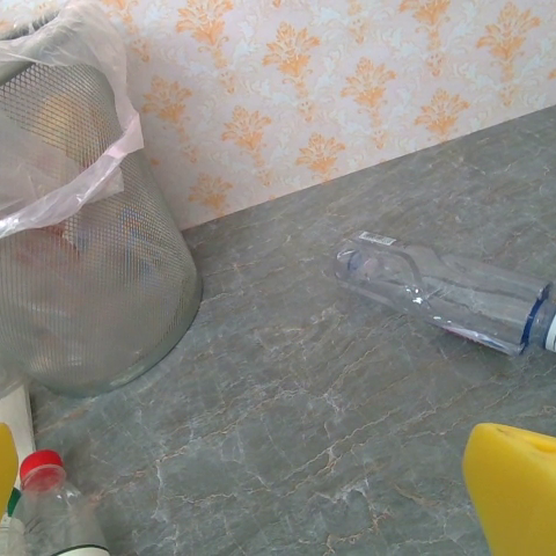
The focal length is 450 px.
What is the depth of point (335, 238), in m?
0.480
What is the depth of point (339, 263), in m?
0.389
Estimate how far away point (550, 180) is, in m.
0.427
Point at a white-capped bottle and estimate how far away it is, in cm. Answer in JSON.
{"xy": [503, 309], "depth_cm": 29.6}
